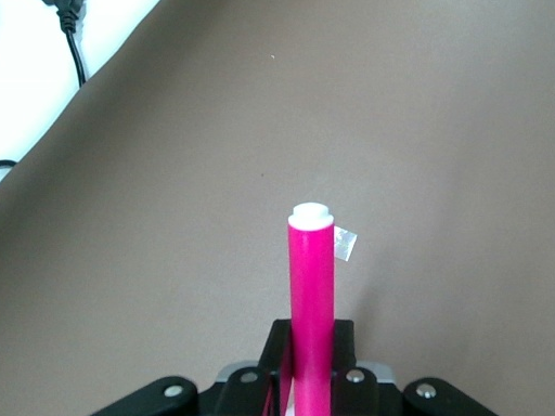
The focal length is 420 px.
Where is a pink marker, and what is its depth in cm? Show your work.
Position in the image: (311, 224)
Edge pixels: (291, 322), (333, 321)
Apparent size = sqrt((333 - 291)^2 + (322 - 321)^2) = 42 px
Physical size: about 1.4 cm
Depth = focal length * physical size / apparent size = 420 * 1.4 / 42 = 14.0 cm
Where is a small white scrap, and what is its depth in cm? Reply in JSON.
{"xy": [346, 238], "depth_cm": 35.0}
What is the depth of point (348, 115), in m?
0.387
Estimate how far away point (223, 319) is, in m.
0.330
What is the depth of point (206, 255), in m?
0.347
